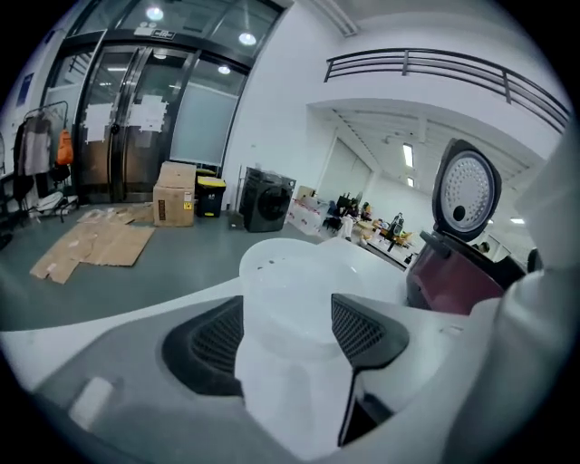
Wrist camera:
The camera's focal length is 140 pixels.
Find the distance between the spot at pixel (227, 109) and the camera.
1.70m.

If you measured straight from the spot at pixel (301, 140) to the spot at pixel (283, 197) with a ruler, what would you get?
1.52m.

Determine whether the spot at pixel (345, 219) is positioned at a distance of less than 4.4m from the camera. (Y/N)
Y.

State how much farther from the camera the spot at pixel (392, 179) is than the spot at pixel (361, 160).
0.77m.

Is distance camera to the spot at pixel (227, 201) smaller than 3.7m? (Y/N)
Y.

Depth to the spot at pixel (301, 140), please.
2.50m.

